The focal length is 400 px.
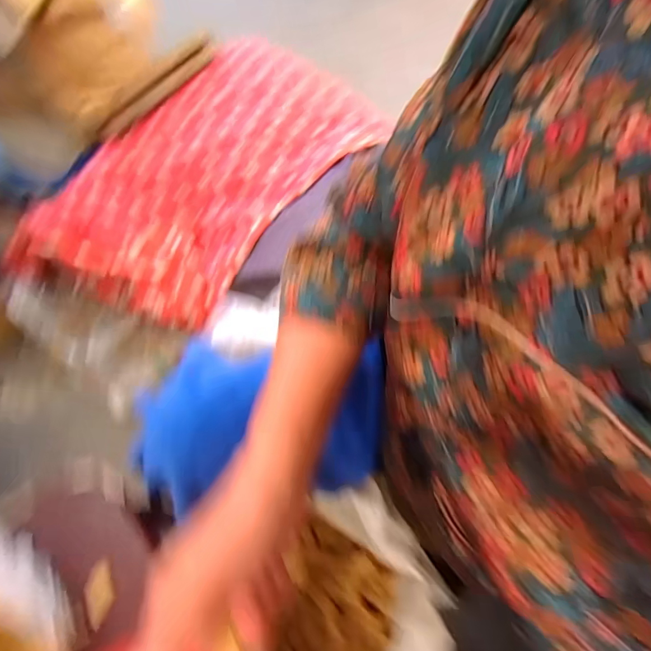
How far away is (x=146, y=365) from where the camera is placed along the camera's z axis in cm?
81.2

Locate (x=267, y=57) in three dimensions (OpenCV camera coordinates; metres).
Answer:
(-0.134, -0.621, 0.933)

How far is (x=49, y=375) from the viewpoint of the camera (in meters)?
0.835

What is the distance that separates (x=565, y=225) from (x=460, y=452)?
0.120 meters

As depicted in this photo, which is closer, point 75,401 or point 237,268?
point 237,268

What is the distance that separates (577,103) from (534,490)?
0.157m

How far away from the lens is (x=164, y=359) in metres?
0.806

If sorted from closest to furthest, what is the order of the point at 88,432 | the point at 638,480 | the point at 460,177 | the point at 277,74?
the point at 638,480 → the point at 460,177 → the point at 88,432 → the point at 277,74

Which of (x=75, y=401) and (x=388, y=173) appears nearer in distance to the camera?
(x=388, y=173)

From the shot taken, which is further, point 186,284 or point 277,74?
point 277,74

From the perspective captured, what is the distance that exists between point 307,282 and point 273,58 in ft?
2.904

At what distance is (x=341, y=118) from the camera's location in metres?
0.929

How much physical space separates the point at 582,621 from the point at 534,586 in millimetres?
19

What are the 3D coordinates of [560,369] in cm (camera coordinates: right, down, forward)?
(9.2, 1.7, 15.9)

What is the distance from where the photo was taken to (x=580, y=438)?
0.153 meters

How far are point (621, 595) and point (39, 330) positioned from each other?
954mm

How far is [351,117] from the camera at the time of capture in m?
0.931

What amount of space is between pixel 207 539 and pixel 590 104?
0.813ft

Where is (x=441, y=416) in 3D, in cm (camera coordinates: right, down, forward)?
(5.9, 4.7, 20.7)

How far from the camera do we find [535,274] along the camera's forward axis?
0.163 meters

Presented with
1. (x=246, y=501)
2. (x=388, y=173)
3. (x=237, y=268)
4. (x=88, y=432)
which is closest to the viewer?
(x=246, y=501)

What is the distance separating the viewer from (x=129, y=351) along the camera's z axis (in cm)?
81.7

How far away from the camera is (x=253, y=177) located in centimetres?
79.7
